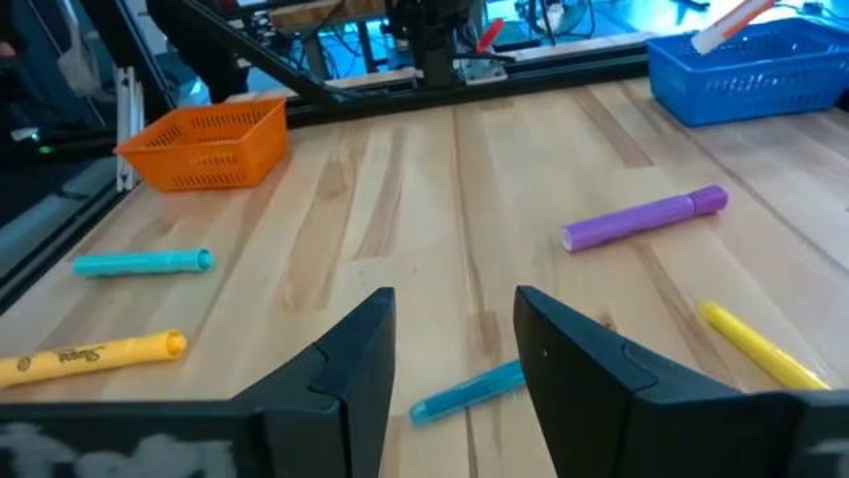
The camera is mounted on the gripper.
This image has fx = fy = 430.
How far away is the orange tray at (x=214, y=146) from the hand's fingertips?

The fingertips are 39.5cm from the orange tray.

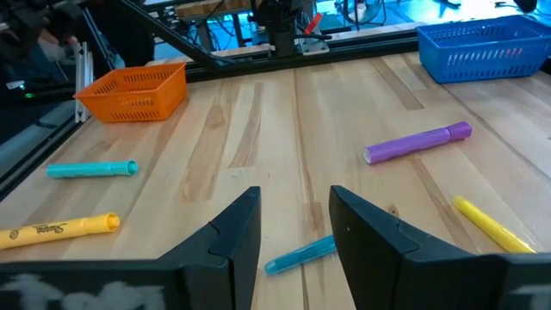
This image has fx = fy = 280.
How far away is the orange tray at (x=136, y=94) from the hand's fingertips?

The fingertips are 39.8cm from the orange tray.

